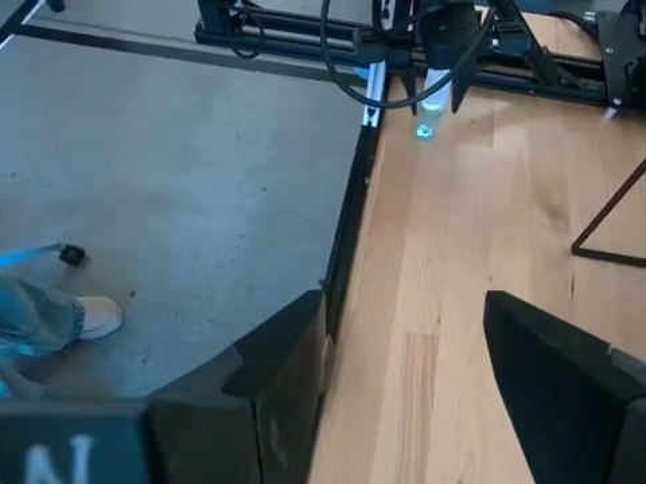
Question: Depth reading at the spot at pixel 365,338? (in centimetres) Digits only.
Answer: 43.0

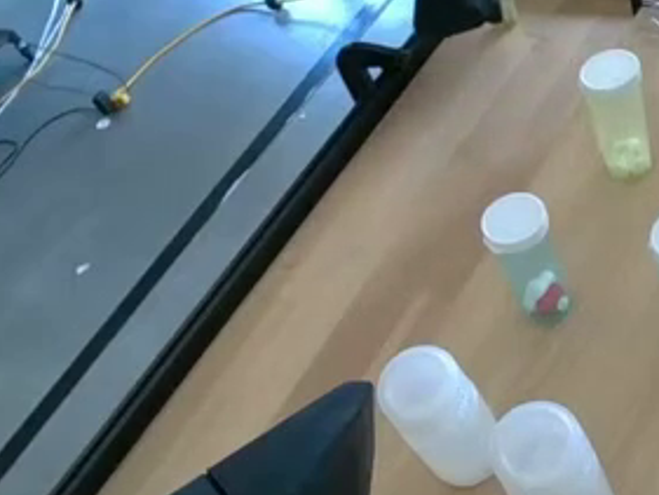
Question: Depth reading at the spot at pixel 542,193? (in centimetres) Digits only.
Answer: 37.8

